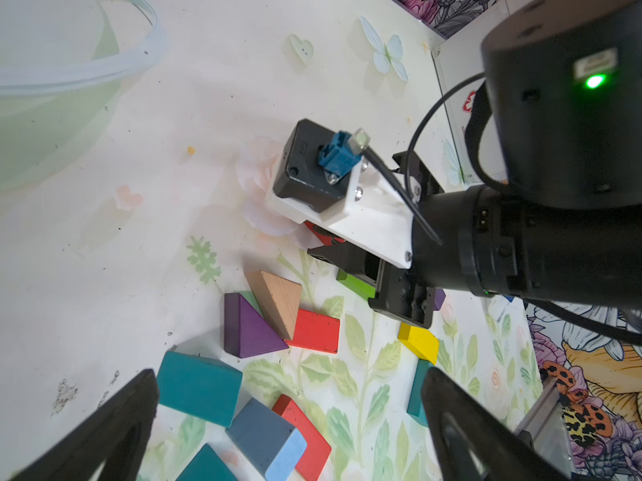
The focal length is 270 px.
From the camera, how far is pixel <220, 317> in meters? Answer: ~0.205 metres.
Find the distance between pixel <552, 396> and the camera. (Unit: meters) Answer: ~0.630 metres.
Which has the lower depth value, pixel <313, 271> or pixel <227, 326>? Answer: Pixel <227, 326>.
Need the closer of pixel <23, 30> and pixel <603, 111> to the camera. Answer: Pixel <603, 111>.
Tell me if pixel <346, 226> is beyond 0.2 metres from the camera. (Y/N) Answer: N.
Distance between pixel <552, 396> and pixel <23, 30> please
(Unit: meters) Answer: ~0.932 metres.
